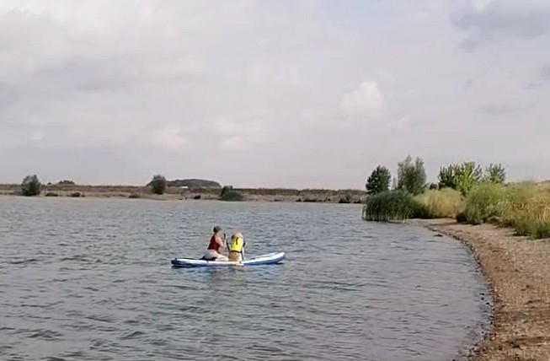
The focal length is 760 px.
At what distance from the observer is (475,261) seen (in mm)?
30891

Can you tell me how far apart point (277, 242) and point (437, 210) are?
27902mm

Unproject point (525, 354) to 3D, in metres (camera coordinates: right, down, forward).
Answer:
(3.99, 2.76, 12.10)

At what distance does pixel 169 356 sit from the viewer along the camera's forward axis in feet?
45.7

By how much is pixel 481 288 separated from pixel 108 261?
1599 centimetres

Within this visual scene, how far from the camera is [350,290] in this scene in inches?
902

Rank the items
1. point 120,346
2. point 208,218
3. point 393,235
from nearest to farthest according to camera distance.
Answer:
point 120,346 < point 393,235 < point 208,218

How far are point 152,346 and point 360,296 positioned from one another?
8.36 m

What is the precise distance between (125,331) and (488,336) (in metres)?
7.49

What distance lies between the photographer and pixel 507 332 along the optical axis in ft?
47.6

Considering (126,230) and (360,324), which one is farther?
(126,230)

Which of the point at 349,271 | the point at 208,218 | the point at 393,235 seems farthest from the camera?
the point at 208,218

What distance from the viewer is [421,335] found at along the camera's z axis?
51.2 ft

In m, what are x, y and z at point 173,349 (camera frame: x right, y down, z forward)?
(-1.94, 3.21, 14.48)

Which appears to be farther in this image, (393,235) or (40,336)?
(393,235)

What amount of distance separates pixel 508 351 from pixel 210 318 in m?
7.67

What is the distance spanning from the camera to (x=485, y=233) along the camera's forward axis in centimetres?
4469

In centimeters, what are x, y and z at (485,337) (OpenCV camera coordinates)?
(405, 302, 1464)

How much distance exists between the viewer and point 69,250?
37531mm

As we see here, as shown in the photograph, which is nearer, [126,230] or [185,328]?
[185,328]

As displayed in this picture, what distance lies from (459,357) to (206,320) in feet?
21.4

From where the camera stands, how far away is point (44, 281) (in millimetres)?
25172

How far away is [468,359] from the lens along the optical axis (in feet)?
42.3
